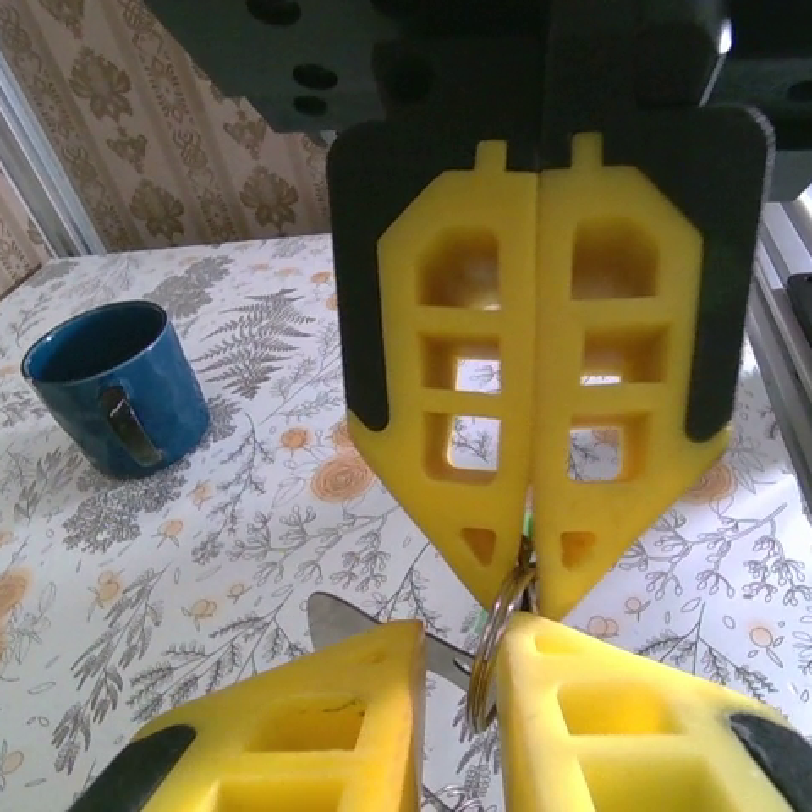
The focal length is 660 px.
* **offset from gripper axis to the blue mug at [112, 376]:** 19 cm to the left, then 7 cm down
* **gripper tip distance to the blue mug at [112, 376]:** 34 cm
